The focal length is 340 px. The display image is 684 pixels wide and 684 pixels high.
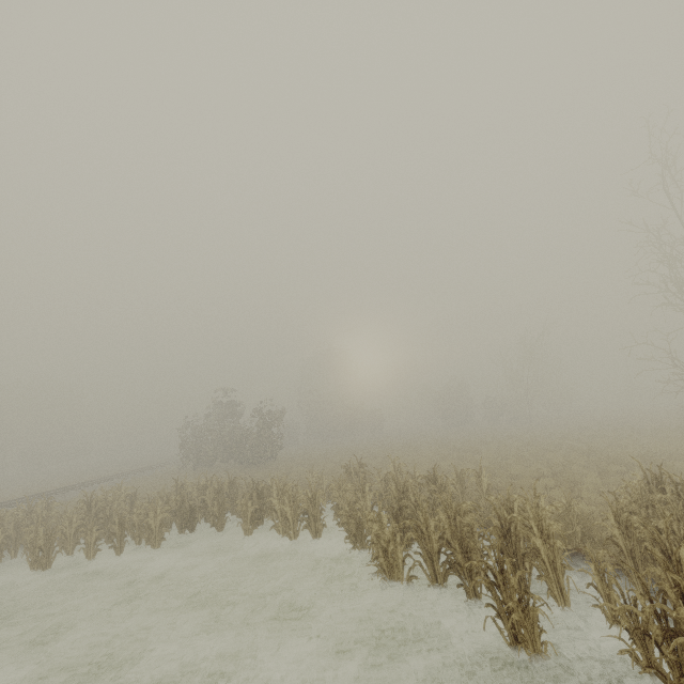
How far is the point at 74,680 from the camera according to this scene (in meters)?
6.27

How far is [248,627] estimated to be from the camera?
728 centimetres

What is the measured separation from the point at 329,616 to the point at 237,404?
26.7 m

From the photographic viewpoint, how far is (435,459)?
21547 millimetres

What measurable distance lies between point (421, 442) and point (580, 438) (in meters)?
12.1

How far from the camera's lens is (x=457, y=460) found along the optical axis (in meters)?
19.8

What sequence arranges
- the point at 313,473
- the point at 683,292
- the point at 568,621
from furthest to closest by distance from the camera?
the point at 683,292, the point at 313,473, the point at 568,621

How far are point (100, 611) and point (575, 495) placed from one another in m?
13.6

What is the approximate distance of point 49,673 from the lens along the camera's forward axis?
256 inches

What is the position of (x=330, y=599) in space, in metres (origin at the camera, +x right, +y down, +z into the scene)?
(-0.26, 6.01, 8.00)

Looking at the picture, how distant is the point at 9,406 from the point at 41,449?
909cm

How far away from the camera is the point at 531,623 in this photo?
499 cm

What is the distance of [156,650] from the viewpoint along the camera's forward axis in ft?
22.5

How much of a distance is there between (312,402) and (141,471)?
71.1ft

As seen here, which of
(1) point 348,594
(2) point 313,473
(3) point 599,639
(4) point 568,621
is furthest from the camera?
(2) point 313,473

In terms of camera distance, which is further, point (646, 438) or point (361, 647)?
point (646, 438)

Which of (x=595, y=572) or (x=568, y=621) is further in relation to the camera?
(x=568, y=621)

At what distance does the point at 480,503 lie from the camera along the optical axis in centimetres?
1035

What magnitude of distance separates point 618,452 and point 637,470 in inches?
187

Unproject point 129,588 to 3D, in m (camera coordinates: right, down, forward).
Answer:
(-5.95, 6.90, 9.59)

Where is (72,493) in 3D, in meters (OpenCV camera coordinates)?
(-19.39, 10.87, 24.58)

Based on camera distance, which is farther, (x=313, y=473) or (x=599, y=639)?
(x=313, y=473)

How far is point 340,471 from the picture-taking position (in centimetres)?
2086
